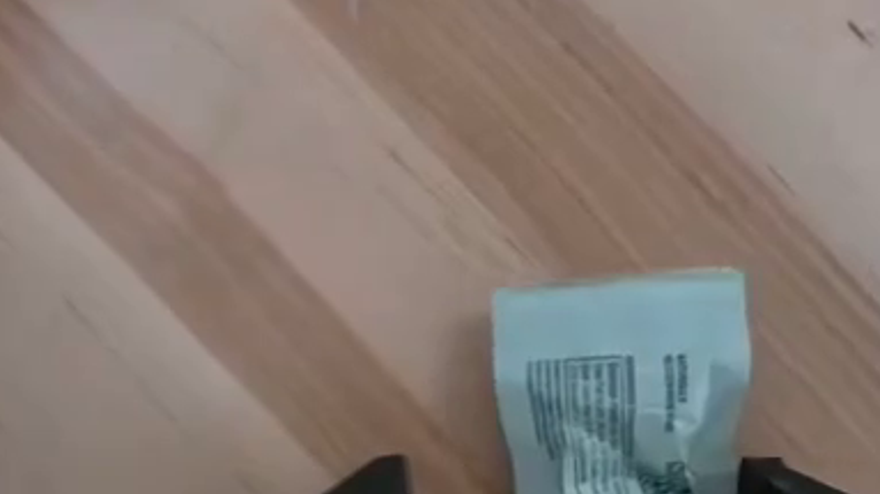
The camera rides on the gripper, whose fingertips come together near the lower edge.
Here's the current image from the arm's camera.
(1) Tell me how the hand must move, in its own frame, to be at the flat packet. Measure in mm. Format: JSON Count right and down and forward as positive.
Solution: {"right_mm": 5, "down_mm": -7, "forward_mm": -9}
